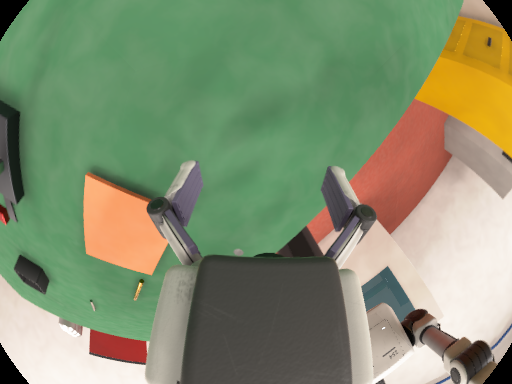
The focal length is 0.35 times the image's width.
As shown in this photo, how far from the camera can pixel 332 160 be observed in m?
0.210

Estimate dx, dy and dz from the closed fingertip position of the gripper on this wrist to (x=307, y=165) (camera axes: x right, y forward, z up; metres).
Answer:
(0.055, 0.069, 0.018)

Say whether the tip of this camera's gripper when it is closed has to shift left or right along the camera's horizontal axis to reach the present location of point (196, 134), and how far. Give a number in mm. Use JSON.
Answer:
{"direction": "left", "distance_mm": 59}

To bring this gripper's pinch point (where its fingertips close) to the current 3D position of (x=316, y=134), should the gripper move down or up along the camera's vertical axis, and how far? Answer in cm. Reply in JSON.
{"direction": "up", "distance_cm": 5.0}

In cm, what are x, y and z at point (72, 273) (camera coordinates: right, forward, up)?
(-40.3, 21.3, -17.9)

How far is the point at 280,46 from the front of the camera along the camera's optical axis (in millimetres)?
117

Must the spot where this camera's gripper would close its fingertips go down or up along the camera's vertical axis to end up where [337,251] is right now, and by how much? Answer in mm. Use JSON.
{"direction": "down", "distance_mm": 41}

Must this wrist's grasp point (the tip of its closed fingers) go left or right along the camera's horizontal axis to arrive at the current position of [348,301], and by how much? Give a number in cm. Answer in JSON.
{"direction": "right", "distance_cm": 2.4}

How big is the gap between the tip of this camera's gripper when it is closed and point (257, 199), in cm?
8.4

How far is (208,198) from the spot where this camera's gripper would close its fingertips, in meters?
0.087

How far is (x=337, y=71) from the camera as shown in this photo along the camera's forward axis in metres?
0.140

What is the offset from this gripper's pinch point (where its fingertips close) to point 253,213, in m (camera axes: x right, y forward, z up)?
(-0.009, 0.093, -0.041)

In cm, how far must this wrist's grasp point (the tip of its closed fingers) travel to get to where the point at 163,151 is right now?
9.6

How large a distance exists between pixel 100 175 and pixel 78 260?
22.7 centimetres

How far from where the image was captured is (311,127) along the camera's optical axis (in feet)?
0.573

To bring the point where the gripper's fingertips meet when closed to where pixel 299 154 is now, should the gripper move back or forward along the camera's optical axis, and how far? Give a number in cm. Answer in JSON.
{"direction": "forward", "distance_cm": 5.6}

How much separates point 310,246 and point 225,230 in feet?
2.455

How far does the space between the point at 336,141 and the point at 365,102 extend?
6.4 cm

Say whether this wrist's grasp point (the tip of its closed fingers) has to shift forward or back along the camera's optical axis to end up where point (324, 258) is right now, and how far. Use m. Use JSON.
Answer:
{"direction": "back", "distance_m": 0.099}

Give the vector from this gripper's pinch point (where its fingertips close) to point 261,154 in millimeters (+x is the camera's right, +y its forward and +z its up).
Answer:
(0, 44, 25)
